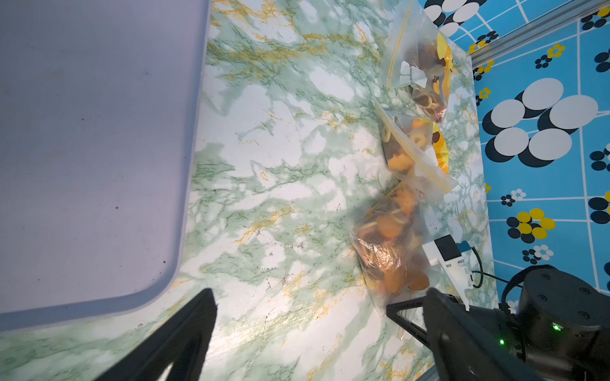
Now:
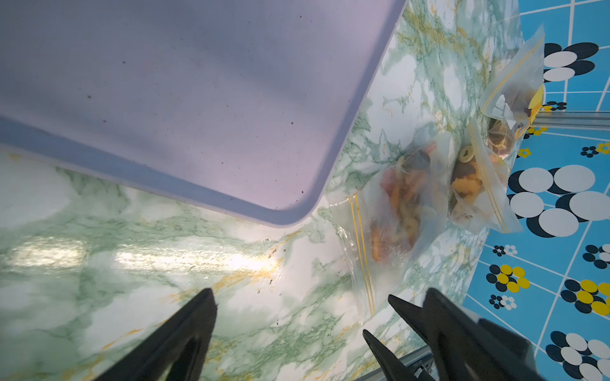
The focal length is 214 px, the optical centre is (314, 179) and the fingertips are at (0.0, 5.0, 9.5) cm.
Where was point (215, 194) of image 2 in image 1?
[40, 312]
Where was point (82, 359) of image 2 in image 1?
out of view
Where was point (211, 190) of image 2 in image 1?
[33, 310]
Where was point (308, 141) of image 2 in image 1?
[147, 214]
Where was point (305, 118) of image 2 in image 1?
[133, 196]
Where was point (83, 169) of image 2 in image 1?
out of view
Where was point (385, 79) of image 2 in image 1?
[228, 118]
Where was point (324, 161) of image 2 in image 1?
[176, 223]
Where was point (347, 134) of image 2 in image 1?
[189, 188]
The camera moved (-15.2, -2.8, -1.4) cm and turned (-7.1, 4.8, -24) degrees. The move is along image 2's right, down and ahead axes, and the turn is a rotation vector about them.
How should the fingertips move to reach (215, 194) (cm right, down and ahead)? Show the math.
Same point in image 1: (40, 312)
Lens distortion: small
Without the rotation = (40, 312) rotated by (7.1, -4.8, 24) degrees = (-31, 159)
Parallax in x = -31 - 215 = -246 px
Pixels from centre = -31 - 314 = -345 px
Depth = (focal length · move right - pixels from centre · move ahead) / parallax = (214 · (-15.2) - (-345) · (-1.4)) / (-246) = (-3252.8 - 483) / (-246) = -3735.8 / (-246) = 15.2 cm
Right of the camera = (x - centre x) · depth / focal length = (215 - 314) · 15.2 / 214 = -7.0 cm
Down from the camera = (y - centre y) · depth / focal length = (194 - 179) · 15.2 / 214 = 1.1 cm
From the fingertips = (right, down, depth) - fingertips = (-7.0, 1.1, 15.2) - (0.0, 5.0, 9.5) = (-7.0, -3.9, 5.7) cm
Would the fingertips close on that exact spot? no
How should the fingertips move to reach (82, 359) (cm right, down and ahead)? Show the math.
Same point in image 1: out of view, so can't triangulate
Estimated depth ≈ 13.4 cm
Right of the camera ≈ -14.6 cm
Down from the camera ≈ 10.6 cm
From the fingertips = (right, down, depth) - fingertips = (-14.6, 10.6, 13.4) - (0.0, 5.0, 9.5) = (-14.6, 5.6, 3.9) cm
Would the fingertips close on that exact spot? no
